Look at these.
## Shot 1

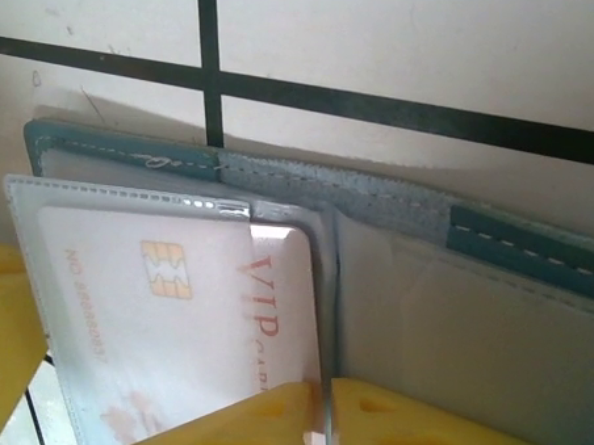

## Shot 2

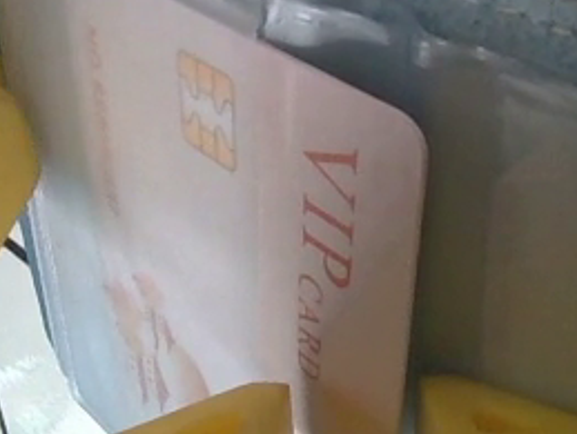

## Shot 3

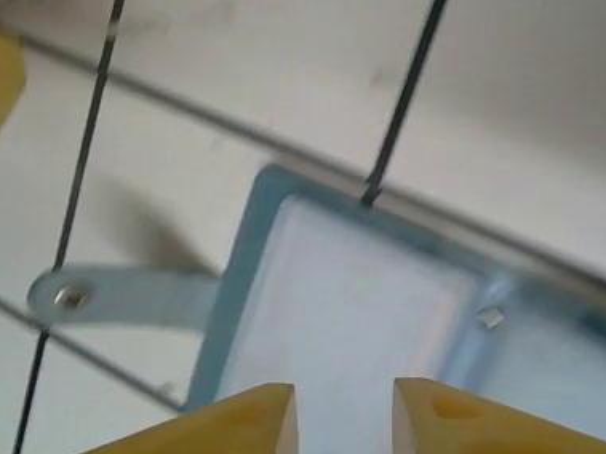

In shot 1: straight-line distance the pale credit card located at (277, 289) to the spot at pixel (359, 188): 2.2 cm
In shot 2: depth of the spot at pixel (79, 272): 14.4 cm
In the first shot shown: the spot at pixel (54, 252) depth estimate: 10.1 cm
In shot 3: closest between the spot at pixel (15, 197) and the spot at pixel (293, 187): The spot at pixel (293, 187)
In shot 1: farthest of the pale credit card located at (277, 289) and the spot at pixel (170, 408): The spot at pixel (170, 408)
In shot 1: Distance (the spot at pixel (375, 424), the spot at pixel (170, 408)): 5.3 cm
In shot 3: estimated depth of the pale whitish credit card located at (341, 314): 18.9 cm
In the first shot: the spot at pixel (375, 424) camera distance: 7.2 cm
